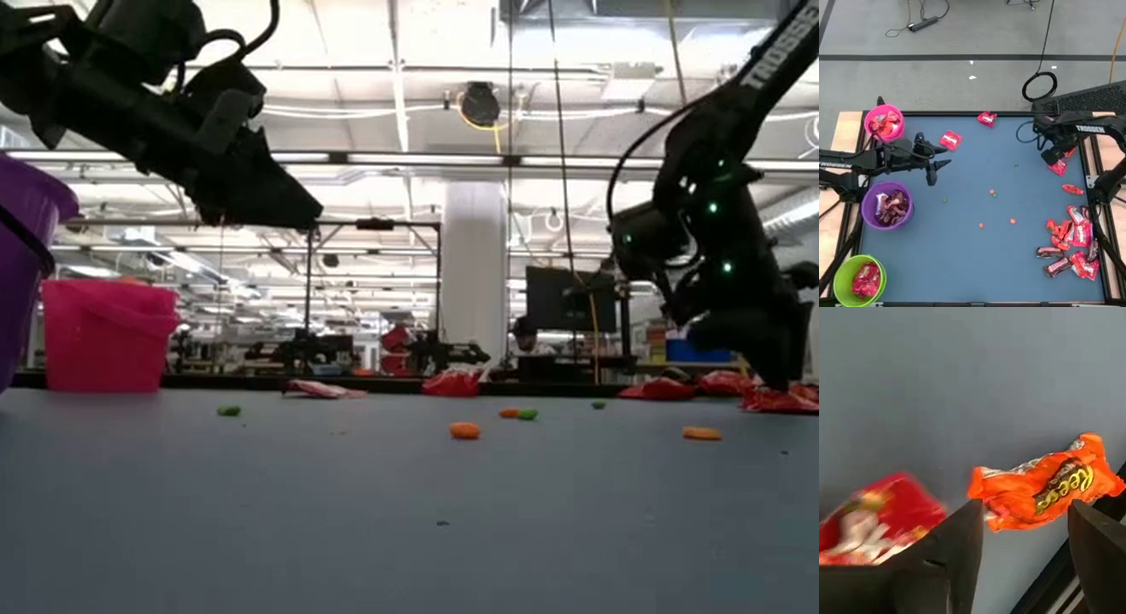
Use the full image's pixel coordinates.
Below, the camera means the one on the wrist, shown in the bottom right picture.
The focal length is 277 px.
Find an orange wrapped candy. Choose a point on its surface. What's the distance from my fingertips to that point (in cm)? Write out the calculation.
Where the fingertips would meet: at (1028, 508), depth ≈ 10.9 cm
Orange wrapped candy: at (1045, 491), depth ≈ 11.3 cm
Ahead = object depth - fingertip depth = 11.3 - 10.9 = 0.4 cm
Right of the fingertips ≈ 0.7 cm
Down from the fingertips ≈ -0.6 cm
Straight-line distance = √(ahead² + right² + down²) = √(0.4² + 0.7² + (-0.6)²) = 1.0 cm
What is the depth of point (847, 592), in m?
0.035
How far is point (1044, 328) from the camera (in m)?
0.100
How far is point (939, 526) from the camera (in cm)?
7.9
